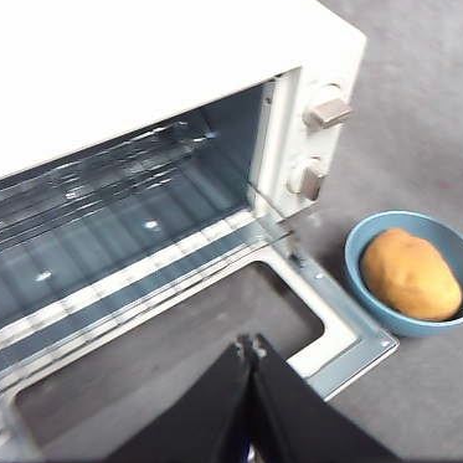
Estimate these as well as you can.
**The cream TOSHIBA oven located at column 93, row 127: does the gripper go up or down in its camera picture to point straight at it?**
up

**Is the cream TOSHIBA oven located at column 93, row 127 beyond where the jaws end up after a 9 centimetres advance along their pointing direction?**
yep

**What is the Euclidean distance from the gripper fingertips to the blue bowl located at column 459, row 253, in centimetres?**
42.6 centimetres

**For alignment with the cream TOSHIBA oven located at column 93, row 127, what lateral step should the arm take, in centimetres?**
left: 8.9 centimetres

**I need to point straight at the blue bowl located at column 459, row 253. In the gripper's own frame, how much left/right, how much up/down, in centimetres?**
right: 18.7 centimetres / down: 11.8 centimetres

